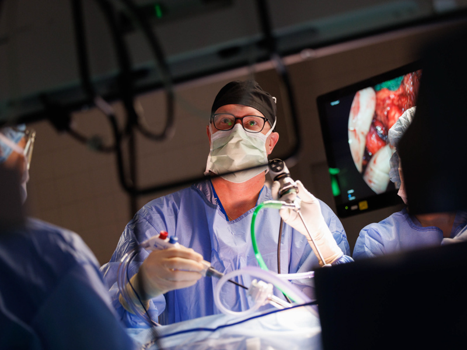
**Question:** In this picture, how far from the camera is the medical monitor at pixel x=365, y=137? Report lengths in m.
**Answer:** 1.437 m

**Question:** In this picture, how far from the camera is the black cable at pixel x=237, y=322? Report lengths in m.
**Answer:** 0.903 m

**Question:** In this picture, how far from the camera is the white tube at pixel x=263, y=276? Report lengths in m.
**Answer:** 0.889 m

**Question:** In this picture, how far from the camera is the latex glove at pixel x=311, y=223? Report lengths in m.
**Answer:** 1.263 m

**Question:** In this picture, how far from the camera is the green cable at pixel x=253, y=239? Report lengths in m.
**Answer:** 0.963 m

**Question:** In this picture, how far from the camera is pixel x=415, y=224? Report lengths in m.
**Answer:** 1.482 m

